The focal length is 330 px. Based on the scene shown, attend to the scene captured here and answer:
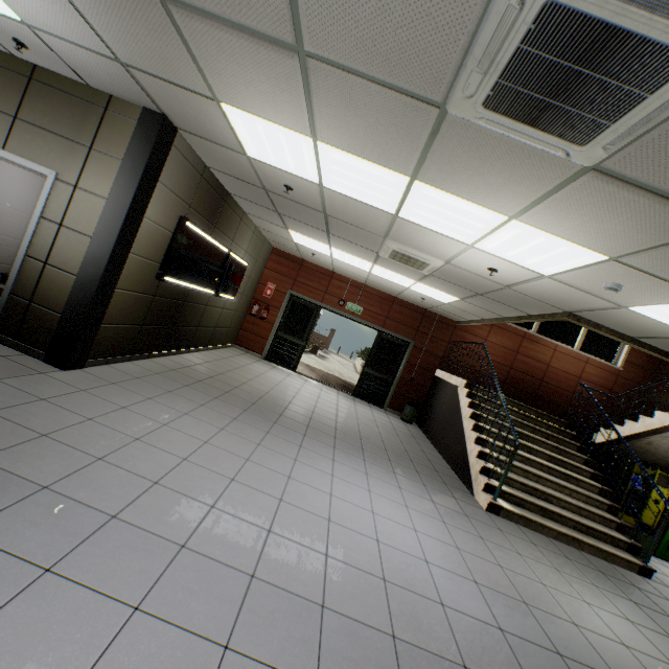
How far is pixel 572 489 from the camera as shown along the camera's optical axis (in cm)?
595

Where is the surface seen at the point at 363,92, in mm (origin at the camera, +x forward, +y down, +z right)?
(2303, -1666, 198)

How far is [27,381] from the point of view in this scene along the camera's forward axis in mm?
3469

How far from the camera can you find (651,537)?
5.50 meters

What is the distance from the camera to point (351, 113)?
2.57m

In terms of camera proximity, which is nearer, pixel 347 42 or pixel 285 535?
pixel 347 42

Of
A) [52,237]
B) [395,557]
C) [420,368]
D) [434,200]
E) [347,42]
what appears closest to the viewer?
[347,42]

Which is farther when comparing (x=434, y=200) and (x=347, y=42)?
(x=434, y=200)

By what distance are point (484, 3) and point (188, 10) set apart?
6.28 ft

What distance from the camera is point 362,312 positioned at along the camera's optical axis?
10.2m

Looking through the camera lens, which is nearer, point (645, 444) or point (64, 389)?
point (64, 389)

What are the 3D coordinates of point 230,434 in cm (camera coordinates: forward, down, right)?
(417, 124, -130)

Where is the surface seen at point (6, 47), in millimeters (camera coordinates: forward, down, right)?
(3904, -3349, -3825)

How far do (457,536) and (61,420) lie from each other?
4.32 metres

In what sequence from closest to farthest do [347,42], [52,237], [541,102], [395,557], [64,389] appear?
[541,102], [347,42], [395,557], [64,389], [52,237]

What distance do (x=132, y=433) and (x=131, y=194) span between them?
9.07 feet

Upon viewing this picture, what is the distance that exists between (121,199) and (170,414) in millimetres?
2645

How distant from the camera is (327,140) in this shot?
10.1 feet

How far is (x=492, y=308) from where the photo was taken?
6.76m

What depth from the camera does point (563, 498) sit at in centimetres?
568

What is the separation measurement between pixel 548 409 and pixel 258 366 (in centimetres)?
863

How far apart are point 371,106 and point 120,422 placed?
3.66 metres

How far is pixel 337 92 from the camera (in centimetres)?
241
